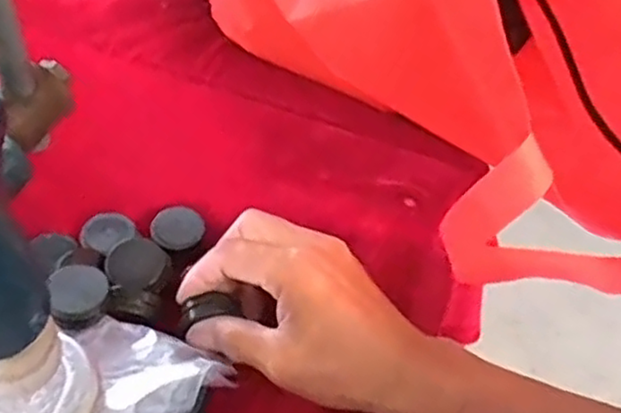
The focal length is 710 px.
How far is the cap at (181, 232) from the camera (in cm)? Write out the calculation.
Endpoints: (149, 229), (205, 229)
Real size: about 3.5 cm
Size in pixels = 205 - 149 = 56 px
Depth = focal length * real size / size in pixels = 710 * 3.5 / 56 = 44.4 cm
